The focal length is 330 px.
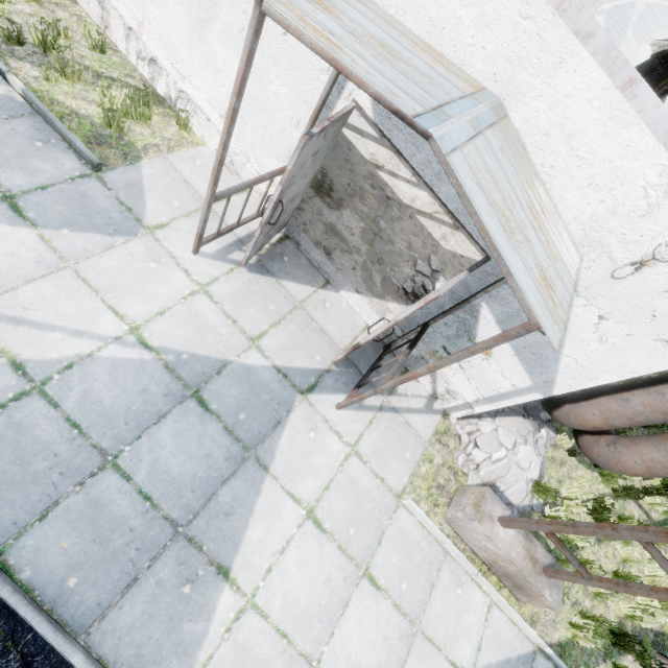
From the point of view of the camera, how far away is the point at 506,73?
114 inches

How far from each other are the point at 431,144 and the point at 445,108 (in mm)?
451

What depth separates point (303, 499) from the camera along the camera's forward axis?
4.06 meters

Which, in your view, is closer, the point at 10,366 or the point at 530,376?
the point at 10,366

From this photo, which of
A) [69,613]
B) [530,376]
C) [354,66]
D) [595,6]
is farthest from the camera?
[530,376]

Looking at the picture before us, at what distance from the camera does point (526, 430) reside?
19.0 ft

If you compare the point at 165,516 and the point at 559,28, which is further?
the point at 165,516

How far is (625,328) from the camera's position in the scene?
3.49 m

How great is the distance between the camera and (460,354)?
2.95 metres

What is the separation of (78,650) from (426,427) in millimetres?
4604

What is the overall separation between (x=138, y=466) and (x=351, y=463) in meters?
2.54

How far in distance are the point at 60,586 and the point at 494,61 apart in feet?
19.1

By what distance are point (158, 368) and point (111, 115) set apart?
3.60 metres

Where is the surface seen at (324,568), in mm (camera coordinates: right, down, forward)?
(-115, 2725, 3885)

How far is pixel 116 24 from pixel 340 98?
13.6 ft

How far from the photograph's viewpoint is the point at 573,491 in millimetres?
6336

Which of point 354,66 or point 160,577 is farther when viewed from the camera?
point 160,577

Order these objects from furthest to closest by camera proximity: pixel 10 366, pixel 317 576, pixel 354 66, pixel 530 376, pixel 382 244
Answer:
1. pixel 382 244
2. pixel 530 376
3. pixel 317 576
4. pixel 10 366
5. pixel 354 66

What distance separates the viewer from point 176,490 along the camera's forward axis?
3.48 metres

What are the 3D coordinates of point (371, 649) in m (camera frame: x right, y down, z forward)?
(0.42, 3.59, 3.80)

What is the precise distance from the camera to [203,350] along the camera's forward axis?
4.16 m

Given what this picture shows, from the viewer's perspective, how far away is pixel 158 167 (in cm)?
484

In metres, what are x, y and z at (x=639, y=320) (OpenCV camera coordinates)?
(3.09, -0.13, 3.38)
